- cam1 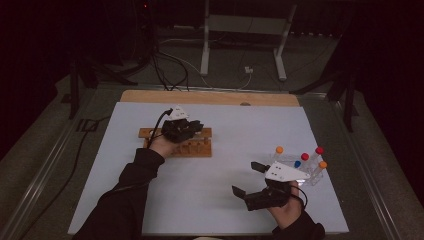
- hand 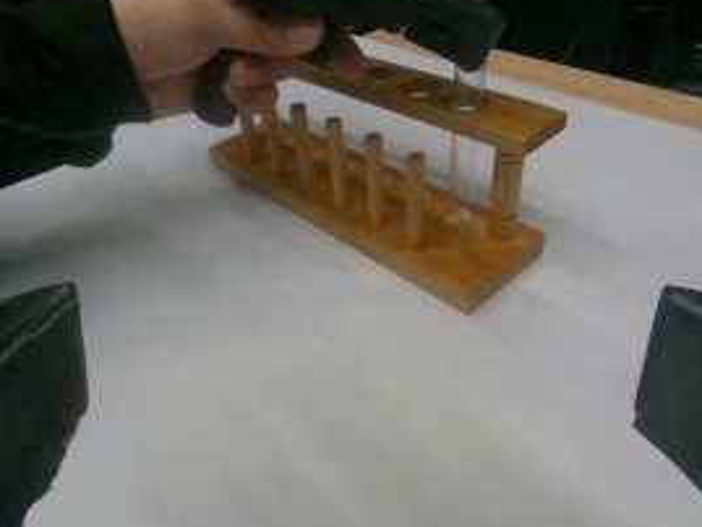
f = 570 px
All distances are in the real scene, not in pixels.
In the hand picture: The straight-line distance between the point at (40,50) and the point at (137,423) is 7.3 inches.
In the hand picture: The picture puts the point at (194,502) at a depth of 8.8 inches.
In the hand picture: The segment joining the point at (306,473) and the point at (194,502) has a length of 1.8 inches.
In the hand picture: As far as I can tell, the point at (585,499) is 8.6 inches from the camera.
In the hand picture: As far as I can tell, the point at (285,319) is 11.8 inches from the camera.
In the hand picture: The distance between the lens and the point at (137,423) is 9.9 inches.
